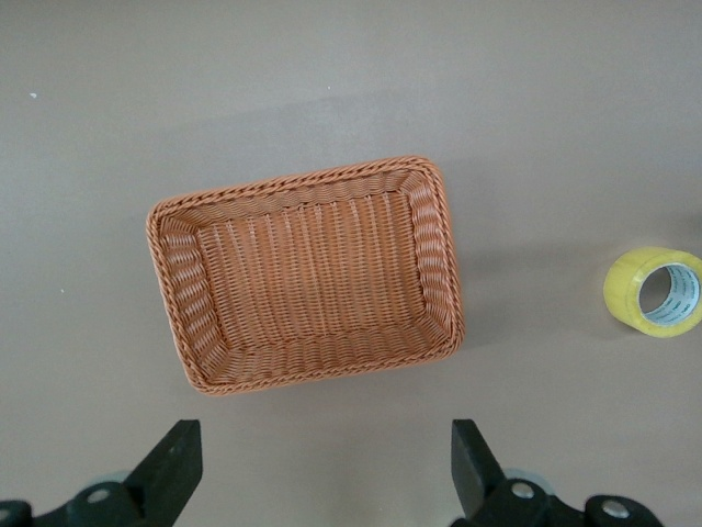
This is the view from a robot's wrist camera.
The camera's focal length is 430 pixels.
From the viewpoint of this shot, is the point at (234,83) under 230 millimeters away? No.
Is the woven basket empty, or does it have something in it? It is empty.
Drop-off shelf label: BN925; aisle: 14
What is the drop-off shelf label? The drop-off shelf label is BN925.
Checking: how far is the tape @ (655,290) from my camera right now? 564 millimeters.
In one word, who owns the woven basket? Unknown; the photo can't show who owns it.
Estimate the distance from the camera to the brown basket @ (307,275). 552 millimeters.
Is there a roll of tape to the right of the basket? Yes, a roll of tape is to the right of the basket.
